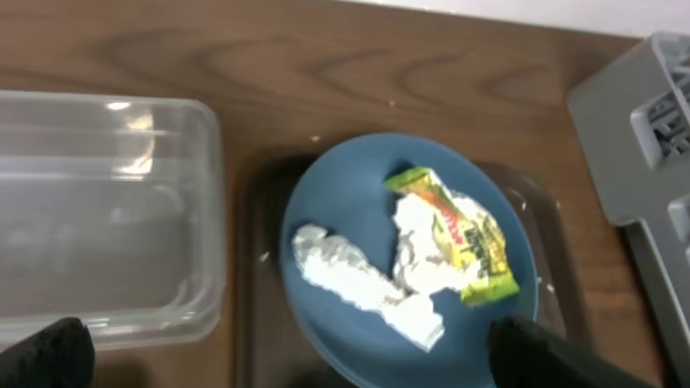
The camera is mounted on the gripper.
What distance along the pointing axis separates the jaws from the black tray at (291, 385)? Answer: 5.8 in
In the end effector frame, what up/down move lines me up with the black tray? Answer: down by 7.7 in
